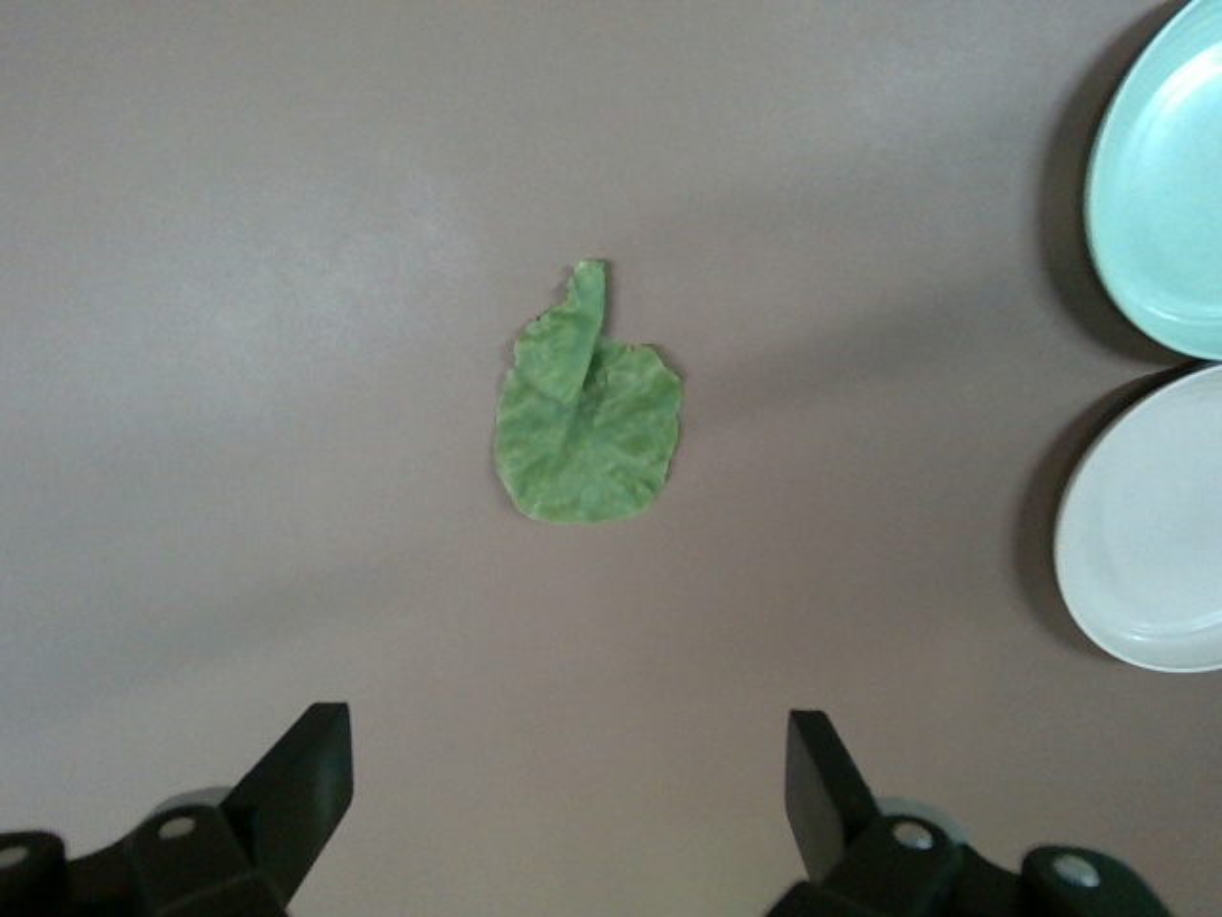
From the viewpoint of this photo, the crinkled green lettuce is 422 millimeters away.
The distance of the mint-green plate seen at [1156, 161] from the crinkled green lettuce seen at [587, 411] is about 332 millimeters.
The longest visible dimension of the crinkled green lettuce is 148 millimeters.
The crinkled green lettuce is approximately 99 millimeters in width.
